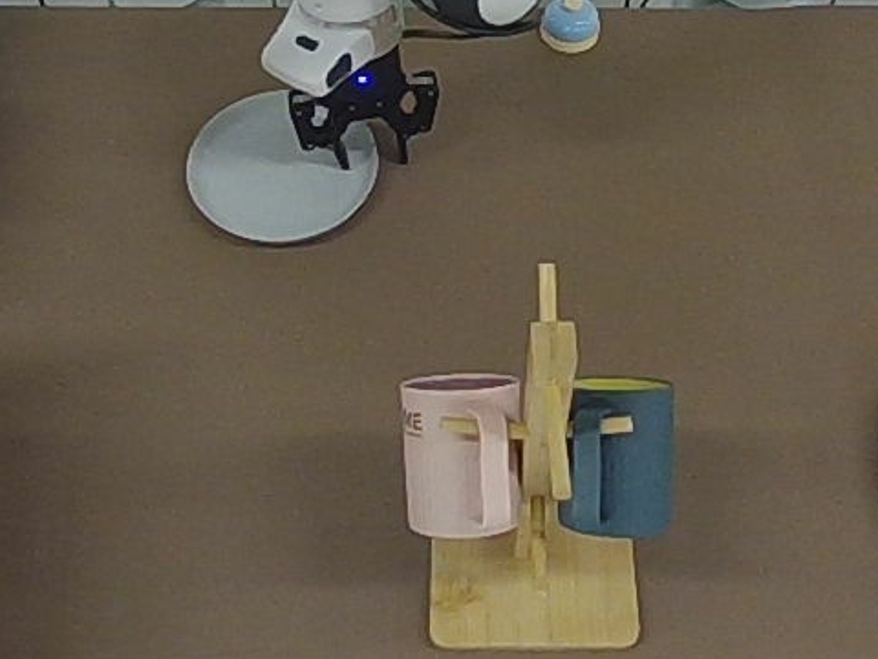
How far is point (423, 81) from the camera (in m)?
1.06
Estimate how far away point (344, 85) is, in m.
0.99
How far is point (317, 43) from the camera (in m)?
0.93
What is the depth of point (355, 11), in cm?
91.8
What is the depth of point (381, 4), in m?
0.93
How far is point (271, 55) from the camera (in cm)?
93.8
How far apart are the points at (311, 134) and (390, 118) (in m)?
0.08
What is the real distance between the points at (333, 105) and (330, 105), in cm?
0.3
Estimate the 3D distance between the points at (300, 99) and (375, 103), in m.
0.07
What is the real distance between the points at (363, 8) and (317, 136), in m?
0.19
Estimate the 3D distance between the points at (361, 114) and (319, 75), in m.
0.14
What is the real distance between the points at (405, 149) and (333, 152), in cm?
7.1
